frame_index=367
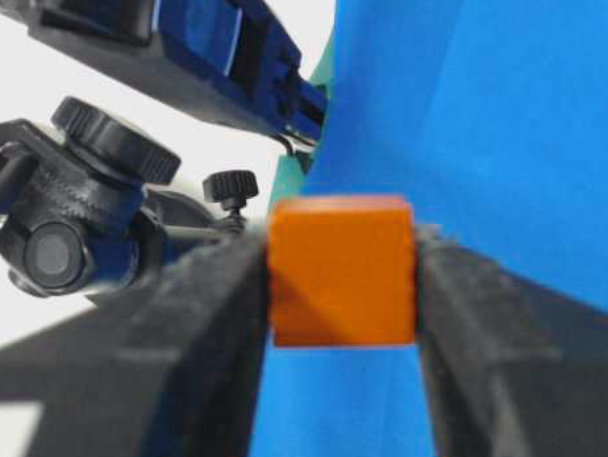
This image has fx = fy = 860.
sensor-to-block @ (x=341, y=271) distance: 133 millimetres
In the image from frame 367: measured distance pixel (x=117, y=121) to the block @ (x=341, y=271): 167 millimetres
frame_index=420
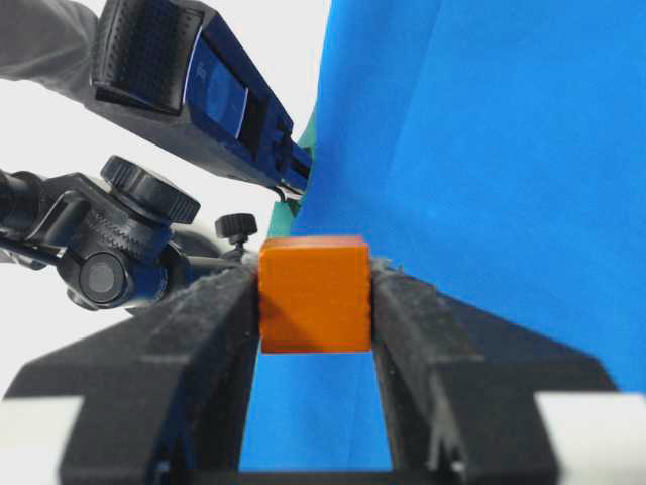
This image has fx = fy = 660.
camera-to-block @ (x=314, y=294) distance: 133 millimetres
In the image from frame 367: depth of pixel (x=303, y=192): 388 millimetres
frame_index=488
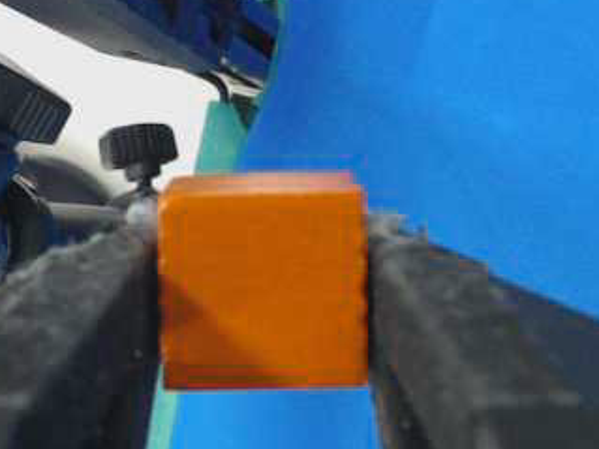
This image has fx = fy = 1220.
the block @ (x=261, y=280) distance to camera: 134 millimetres
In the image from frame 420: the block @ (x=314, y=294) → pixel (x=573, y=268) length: 284 millimetres
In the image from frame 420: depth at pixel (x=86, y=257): 277 millimetres
